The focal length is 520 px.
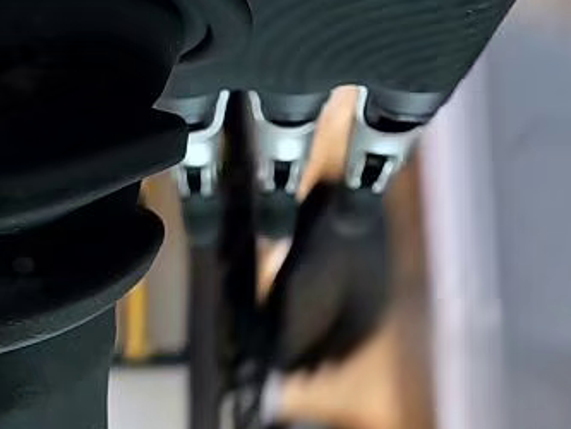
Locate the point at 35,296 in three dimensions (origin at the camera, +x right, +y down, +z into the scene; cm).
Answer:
(-2.7, 0.9, 5.2)

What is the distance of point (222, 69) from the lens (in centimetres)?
8.9

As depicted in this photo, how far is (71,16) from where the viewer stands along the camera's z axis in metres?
0.050

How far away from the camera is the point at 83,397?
0.064 meters

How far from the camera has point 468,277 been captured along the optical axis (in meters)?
0.397

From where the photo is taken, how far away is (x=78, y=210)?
0.060 m

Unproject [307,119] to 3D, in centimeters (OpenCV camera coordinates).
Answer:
(0.5, -2.4, 14.6)

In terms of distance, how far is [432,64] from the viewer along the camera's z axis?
0.331 feet

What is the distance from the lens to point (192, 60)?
0.083 m

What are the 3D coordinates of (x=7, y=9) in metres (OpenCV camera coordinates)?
(-0.024, -0.018, 0.045)

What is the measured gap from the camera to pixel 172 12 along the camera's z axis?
0.063 meters

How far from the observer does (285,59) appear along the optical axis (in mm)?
89
